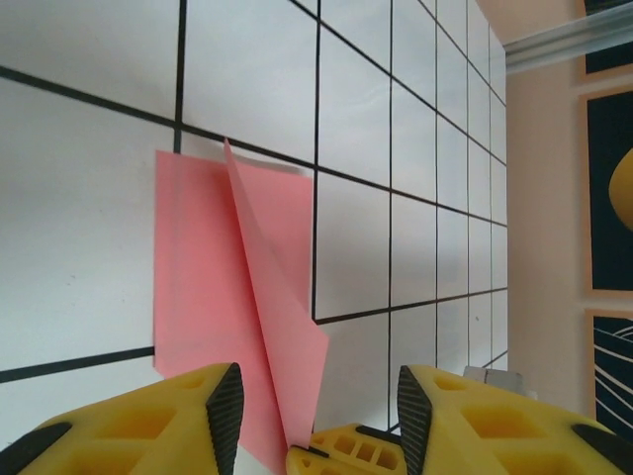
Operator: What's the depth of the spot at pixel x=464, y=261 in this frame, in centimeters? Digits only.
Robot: 47.0
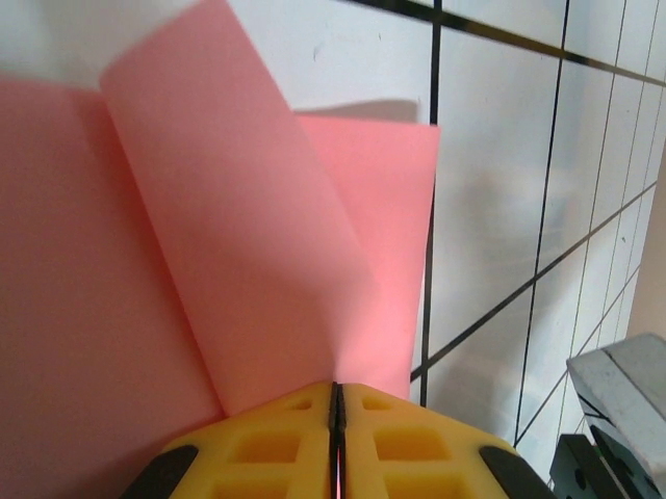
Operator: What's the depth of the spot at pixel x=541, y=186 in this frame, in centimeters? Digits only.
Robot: 18.1
